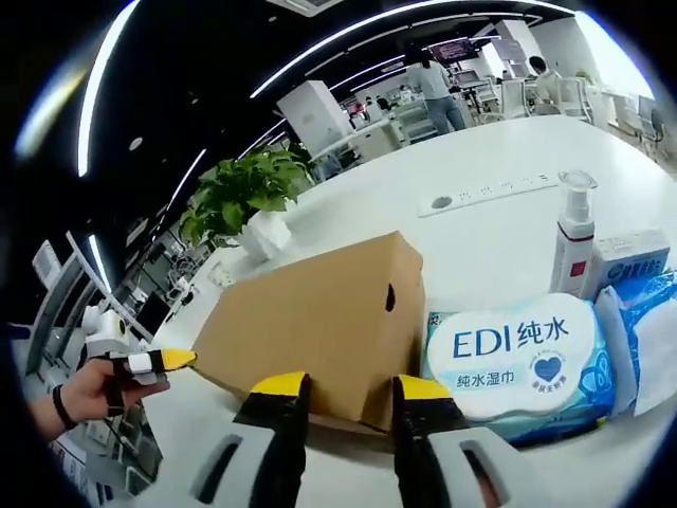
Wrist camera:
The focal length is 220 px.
Query: How far into the scene is the plant at [243, 196], counting from the camera?
Result: 48.0 centimeters
Query: Which of these two is further from the camera: the box at [317, 318], point [377, 414]?
Result: The box at [317, 318]
Query: Let me know the depth of point [318, 314].
Result: 14.8 centimeters
